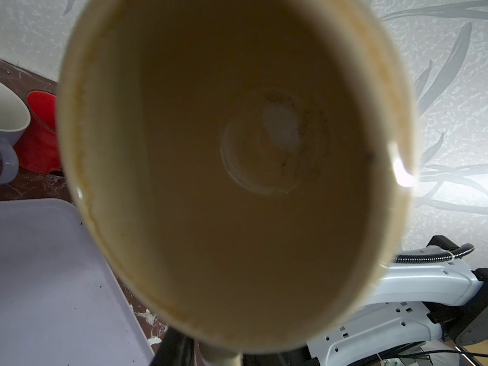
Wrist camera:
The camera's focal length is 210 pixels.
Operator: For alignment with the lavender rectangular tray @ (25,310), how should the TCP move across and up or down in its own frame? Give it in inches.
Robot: left by 8.1 in, then down by 4.8 in
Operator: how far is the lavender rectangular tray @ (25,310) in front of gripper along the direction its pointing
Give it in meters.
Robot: about 0.088 m
